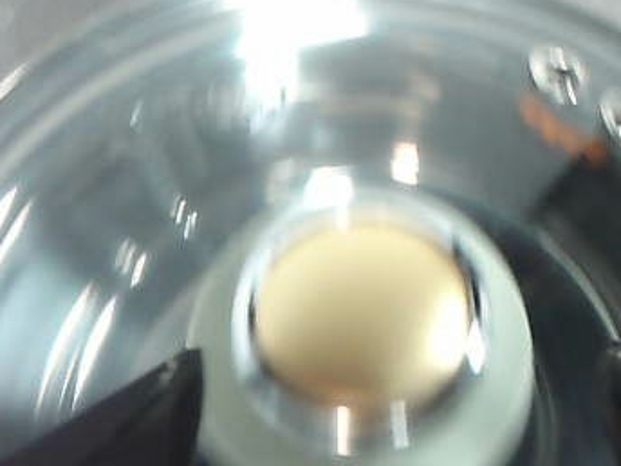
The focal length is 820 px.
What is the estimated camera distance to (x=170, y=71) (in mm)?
235

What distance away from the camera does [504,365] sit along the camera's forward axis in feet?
0.43

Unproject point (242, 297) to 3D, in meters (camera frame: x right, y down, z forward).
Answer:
(-0.012, 0.011, 0.147)

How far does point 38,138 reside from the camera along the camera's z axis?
229 millimetres

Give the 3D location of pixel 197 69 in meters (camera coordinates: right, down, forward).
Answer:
(-0.032, -0.047, 0.237)

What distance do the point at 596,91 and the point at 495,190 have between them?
0.05 metres

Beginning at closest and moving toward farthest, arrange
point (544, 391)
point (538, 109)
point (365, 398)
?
point (365, 398)
point (538, 109)
point (544, 391)

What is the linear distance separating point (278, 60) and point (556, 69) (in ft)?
0.27

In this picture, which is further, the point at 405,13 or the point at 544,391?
the point at 544,391

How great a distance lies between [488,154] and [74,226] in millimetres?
125

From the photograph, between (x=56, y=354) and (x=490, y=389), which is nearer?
(x=490, y=389)

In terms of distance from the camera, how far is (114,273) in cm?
26.2

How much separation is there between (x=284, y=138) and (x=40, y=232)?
0.08 meters

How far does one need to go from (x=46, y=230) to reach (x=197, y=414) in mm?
147

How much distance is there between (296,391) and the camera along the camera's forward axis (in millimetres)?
114

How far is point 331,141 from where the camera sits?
26.3 centimetres

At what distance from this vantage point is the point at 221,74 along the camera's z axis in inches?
9.47

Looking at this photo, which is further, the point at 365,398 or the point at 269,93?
the point at 269,93

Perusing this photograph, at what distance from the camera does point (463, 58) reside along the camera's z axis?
23.9cm

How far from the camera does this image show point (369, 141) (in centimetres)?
26.3

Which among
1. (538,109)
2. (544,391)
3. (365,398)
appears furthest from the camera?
(544,391)

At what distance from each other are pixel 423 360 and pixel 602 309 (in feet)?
0.43

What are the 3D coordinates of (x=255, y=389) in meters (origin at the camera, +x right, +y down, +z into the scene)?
(-0.009, 0.025, 0.135)
